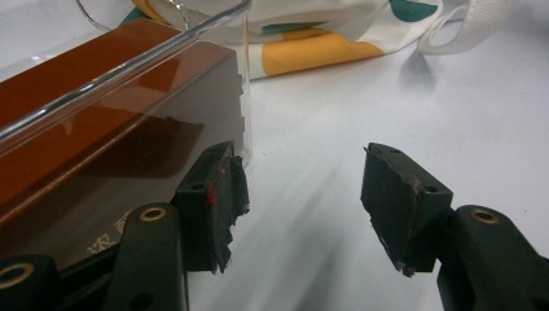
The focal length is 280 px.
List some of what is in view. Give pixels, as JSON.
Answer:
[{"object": "clear box", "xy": [130, 71]}]

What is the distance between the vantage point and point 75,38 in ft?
0.712

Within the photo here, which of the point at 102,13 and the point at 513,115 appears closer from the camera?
the point at 513,115

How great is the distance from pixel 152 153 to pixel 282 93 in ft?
0.364

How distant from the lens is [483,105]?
0.180 metres

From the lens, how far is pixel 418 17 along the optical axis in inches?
8.76

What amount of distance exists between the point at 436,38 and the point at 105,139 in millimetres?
247

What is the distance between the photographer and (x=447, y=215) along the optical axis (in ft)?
0.217

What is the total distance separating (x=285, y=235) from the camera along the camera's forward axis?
0.121m

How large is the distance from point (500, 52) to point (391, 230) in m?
0.228

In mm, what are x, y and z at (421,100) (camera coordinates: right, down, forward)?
(95, -36, 181)

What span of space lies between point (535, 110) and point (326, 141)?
14.0 cm

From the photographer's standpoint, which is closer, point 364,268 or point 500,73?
point 364,268

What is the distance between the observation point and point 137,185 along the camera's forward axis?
8.6 centimetres

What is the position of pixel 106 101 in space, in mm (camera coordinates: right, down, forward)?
(-48, -15, 80)

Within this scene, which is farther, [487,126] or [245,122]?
[487,126]

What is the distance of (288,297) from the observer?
105 mm

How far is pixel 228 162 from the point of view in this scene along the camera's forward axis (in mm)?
83
